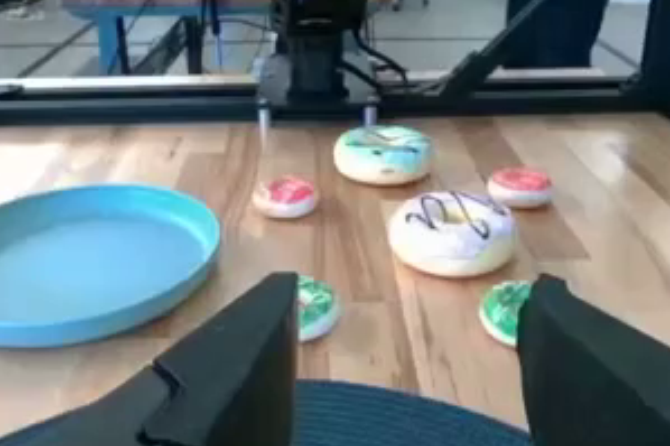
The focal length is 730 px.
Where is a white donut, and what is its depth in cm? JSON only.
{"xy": [451, 229], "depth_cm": 46.4}
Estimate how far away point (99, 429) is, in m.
0.062
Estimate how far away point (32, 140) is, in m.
0.712
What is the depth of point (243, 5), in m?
1.947
